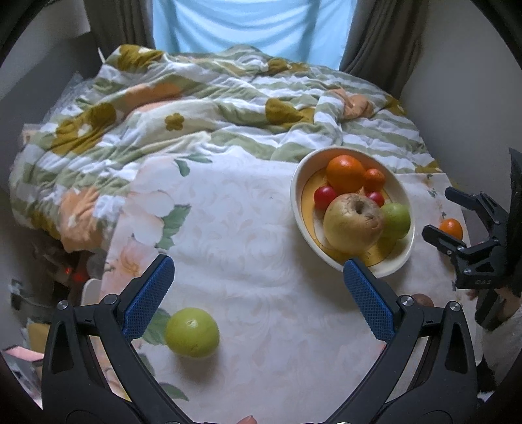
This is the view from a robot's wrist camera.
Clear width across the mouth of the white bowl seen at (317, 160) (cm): 18.8 centimeters
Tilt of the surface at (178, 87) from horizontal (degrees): 70°
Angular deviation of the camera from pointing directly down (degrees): 28°
